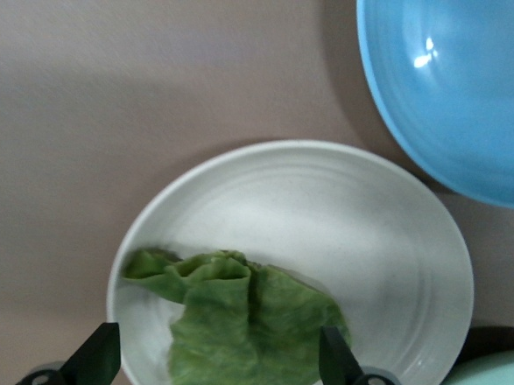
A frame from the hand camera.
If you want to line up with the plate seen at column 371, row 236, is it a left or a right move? right
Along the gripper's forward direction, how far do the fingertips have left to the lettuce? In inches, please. 1.2 inches
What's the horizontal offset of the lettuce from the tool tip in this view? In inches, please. right: 0.4 inches
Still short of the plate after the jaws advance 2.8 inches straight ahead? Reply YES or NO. NO
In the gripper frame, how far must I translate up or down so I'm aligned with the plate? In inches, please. up: 1.8 inches
